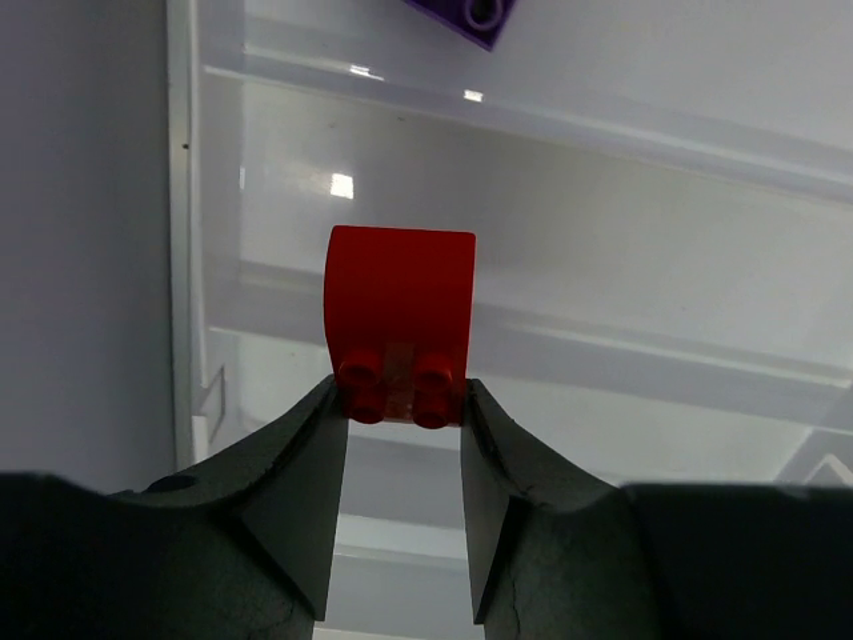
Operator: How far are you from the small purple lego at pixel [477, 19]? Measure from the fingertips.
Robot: 10.0 cm.
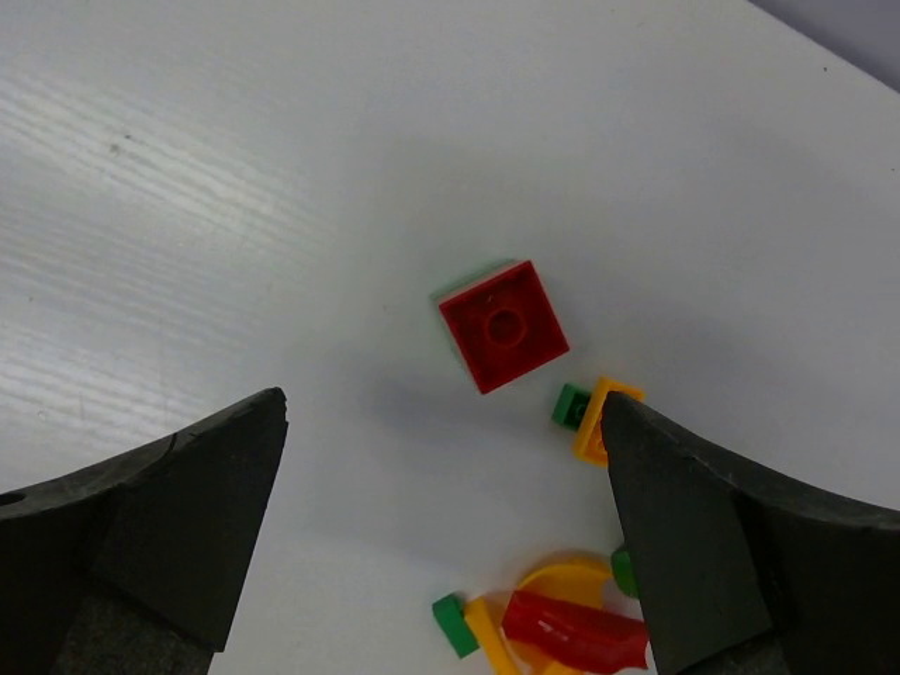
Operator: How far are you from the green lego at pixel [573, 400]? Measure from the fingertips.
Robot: 8.3 cm.
